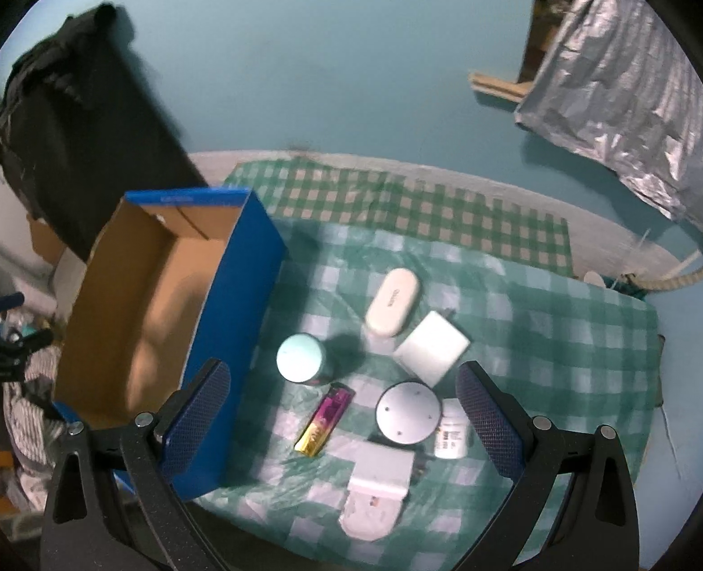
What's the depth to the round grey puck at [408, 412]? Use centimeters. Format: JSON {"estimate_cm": 22.3}
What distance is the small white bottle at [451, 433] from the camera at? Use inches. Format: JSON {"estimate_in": 8.3}
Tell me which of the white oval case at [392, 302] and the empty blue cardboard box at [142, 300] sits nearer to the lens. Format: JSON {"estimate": "white oval case"}
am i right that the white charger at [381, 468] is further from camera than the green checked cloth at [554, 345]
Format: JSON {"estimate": false}
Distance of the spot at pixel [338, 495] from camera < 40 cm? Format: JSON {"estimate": true}
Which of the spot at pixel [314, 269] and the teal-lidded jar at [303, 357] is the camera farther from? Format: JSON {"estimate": "spot at pixel [314, 269]"}
